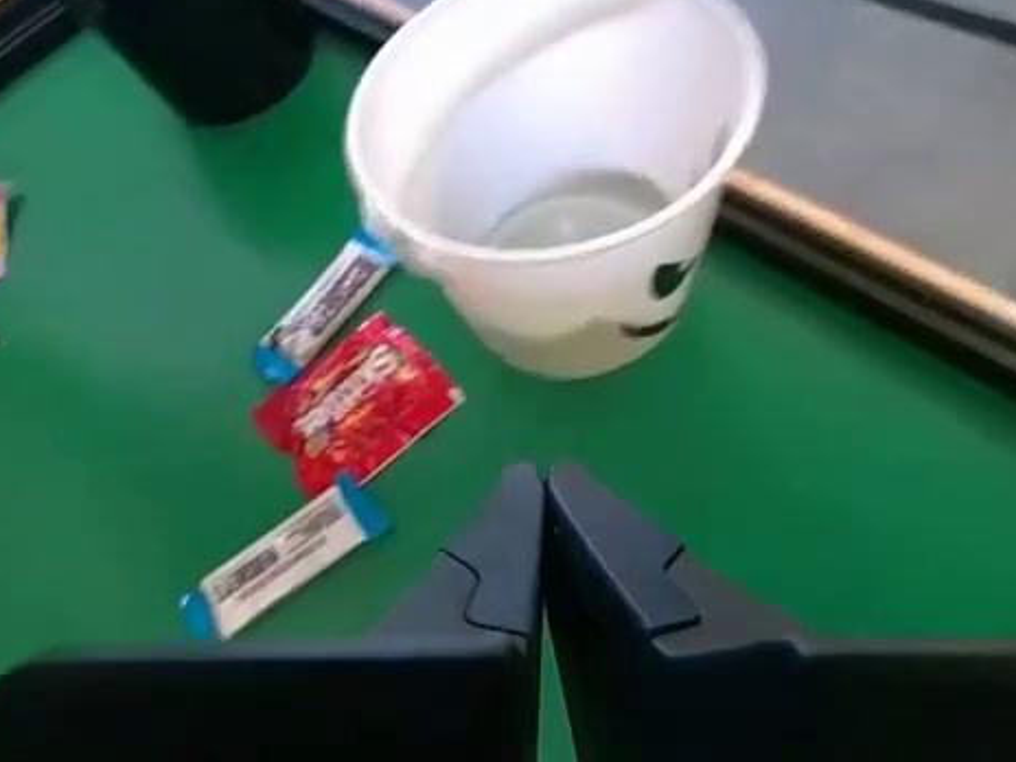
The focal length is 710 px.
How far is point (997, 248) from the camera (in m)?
1.246
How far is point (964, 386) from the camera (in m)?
0.288
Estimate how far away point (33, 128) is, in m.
0.502
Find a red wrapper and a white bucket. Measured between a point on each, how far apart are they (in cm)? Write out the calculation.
Red wrapper: pixel (375, 390), depth ≈ 33.5 cm
White bucket: pixel (557, 106), depth ≈ 33.2 cm
Gap in the image plane ≈ 15.8 cm
Depth gap = 33.5 - 33.2 = 0.3 cm
Total distance = √(gap in the image plane² + depth gap²) = √(15.8² + 0.3²) = 15.8 cm
